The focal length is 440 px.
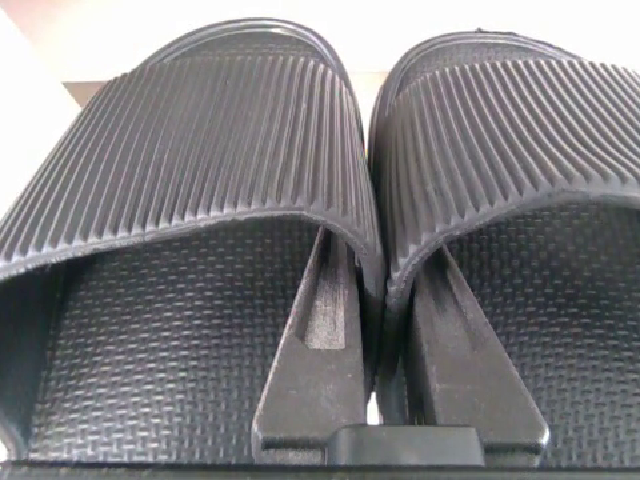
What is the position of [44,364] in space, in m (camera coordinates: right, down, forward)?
(-0.089, 0.040, 0.146)

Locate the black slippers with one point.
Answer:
(227, 174)

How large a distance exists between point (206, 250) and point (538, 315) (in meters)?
0.117

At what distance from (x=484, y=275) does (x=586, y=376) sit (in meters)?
0.043

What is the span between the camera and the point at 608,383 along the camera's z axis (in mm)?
128

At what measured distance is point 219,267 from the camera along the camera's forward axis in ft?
0.511

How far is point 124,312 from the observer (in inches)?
6.00

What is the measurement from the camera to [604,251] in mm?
148

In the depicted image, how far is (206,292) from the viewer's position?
15.4cm

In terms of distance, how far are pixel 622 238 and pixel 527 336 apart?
52 mm

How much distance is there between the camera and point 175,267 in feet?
0.515

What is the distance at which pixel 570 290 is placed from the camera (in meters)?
0.145

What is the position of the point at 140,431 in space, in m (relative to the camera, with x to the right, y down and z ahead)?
(-0.055, 0.059, 0.136)

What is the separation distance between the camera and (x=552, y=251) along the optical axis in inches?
5.86

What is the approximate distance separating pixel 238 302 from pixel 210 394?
0.031 m
